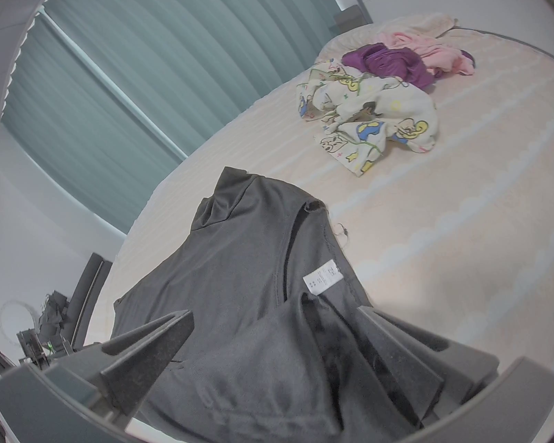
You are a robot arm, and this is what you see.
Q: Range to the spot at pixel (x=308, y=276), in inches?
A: That's 6.3 in.
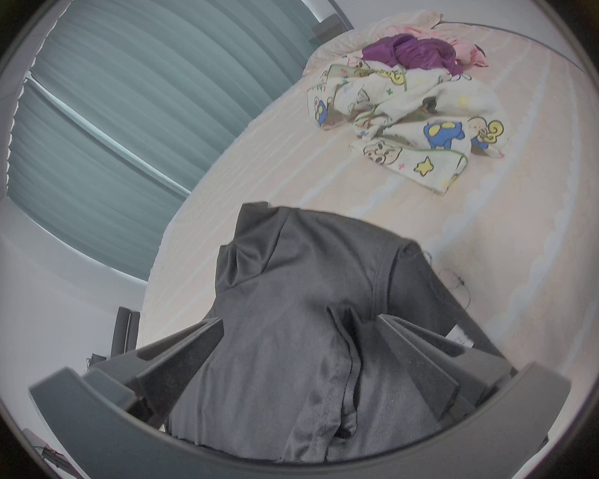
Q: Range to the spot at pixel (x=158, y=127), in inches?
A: That's 33.7 in.
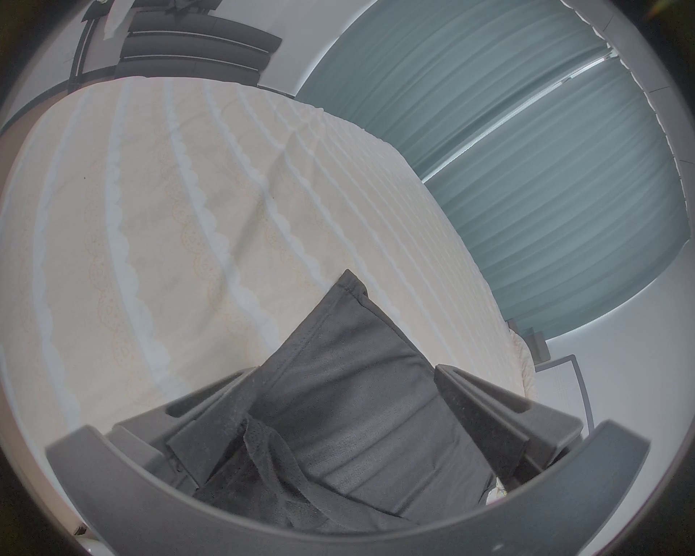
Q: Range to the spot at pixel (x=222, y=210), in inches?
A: That's 6.0 in.
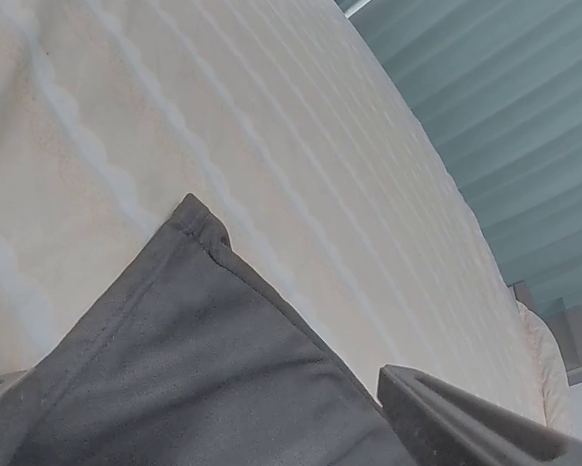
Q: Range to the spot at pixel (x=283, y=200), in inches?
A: That's 12.2 in.
